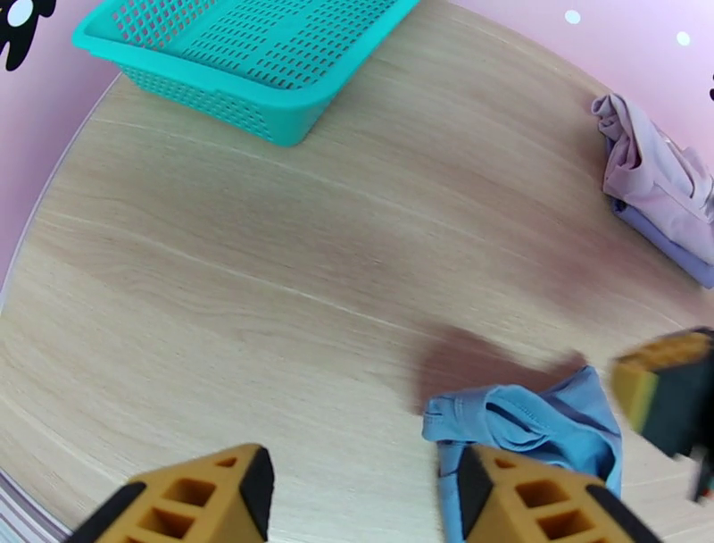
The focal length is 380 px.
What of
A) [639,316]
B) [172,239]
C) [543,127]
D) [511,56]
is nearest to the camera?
[172,239]

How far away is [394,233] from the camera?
0.928ft

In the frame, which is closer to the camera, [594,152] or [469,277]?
[469,277]

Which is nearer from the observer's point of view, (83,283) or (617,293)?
(83,283)

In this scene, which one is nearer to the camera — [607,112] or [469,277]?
[469,277]

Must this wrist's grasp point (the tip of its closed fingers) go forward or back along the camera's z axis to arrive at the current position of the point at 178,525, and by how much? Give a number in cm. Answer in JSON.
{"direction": "back", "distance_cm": 3.1}

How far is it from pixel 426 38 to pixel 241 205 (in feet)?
0.918

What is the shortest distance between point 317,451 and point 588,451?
0.207 metres

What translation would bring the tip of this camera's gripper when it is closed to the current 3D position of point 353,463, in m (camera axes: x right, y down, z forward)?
(-0.007, 0.079, 0.147)

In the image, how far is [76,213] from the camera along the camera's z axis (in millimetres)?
248

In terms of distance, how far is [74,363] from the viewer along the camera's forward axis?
220 mm

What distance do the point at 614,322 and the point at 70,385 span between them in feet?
1.587

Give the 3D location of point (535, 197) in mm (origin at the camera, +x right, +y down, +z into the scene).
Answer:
(162, -76, 314)

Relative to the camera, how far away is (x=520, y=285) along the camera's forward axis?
28.9 centimetres

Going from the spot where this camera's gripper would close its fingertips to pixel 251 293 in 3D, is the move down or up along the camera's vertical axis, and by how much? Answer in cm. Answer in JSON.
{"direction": "up", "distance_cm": 3.9}

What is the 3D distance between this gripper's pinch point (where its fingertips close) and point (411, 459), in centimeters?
17.6

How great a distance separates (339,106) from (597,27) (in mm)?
379

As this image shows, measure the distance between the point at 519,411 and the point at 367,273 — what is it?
0.144 m

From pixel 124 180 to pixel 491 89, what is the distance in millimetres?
368

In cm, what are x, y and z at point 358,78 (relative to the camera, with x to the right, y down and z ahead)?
(-0.3, -19.0, 31.7)

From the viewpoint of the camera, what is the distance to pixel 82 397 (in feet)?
0.704

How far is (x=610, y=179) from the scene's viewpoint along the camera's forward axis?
313 mm

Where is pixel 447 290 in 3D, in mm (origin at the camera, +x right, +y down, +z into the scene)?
(65, 8, 278)

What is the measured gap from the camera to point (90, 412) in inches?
8.40

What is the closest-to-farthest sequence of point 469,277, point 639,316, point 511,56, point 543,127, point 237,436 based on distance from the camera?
point 237,436
point 469,277
point 639,316
point 543,127
point 511,56

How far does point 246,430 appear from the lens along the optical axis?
0.763 feet

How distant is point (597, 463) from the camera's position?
8.84 inches
